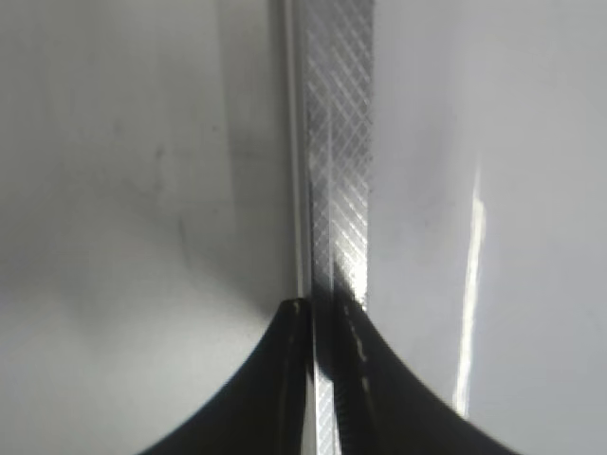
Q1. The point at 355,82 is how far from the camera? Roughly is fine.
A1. 104 millimetres.

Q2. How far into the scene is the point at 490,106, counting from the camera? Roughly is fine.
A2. 121 millimetres.

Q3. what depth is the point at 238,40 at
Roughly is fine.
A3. 101 millimetres.

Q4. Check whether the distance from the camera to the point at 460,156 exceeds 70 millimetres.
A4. Yes.

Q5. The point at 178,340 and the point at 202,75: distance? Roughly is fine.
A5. 68 millimetres.

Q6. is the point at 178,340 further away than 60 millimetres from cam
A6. Yes.

